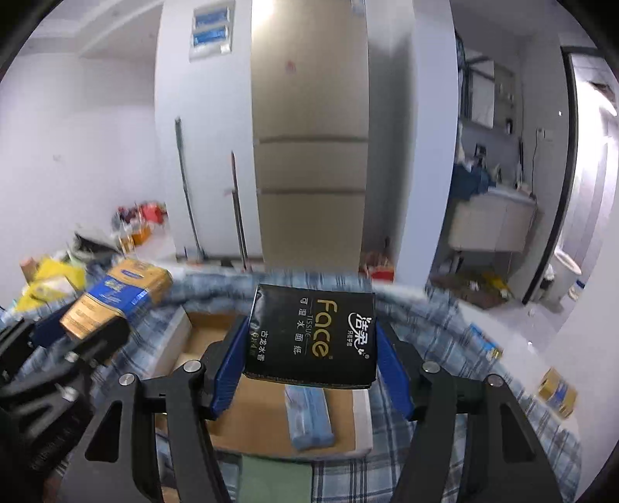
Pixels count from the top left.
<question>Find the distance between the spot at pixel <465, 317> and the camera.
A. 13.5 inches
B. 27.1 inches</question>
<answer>A</answer>
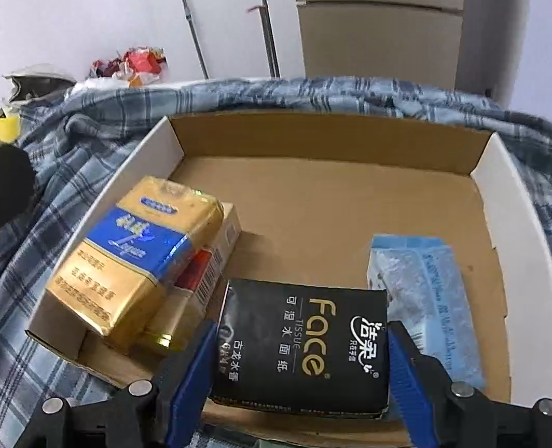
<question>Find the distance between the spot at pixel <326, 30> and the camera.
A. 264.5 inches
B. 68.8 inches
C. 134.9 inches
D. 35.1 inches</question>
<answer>D</answer>
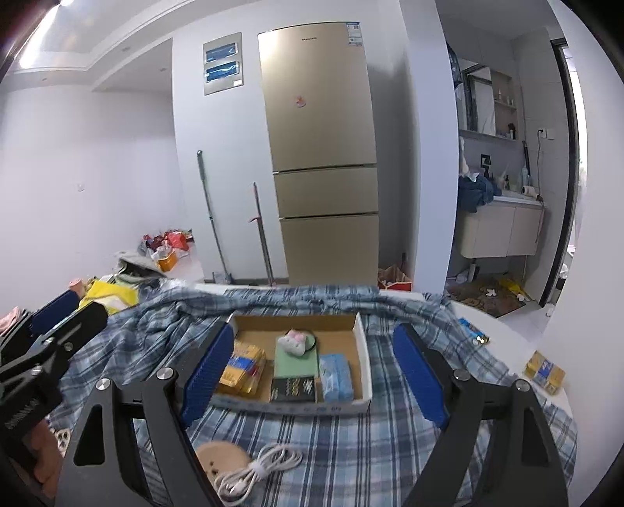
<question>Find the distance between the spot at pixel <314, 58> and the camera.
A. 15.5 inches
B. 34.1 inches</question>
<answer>B</answer>
